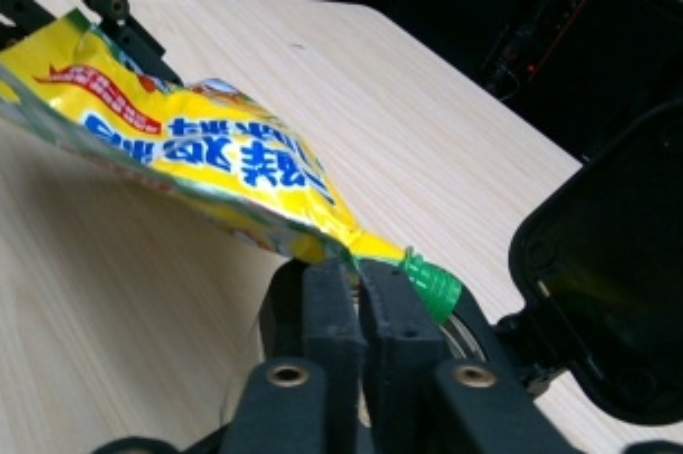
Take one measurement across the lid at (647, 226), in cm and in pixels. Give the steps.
Physical size ≈ 8.3 cm
Edges: (647, 117), (647, 423)
Size in the image = 423 - 117 = 306 px
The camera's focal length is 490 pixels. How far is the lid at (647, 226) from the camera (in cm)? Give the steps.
Distance = focal length × physical size / size in the image = 490 × 8.3 / 306 = 13.3 cm
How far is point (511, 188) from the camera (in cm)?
41.7
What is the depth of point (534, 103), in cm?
179.4
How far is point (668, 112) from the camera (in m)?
0.131
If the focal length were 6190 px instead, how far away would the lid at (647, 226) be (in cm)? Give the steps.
Distance = focal length × physical size / size in the image = 6190 × 8.3 / 306 = 167.9 cm
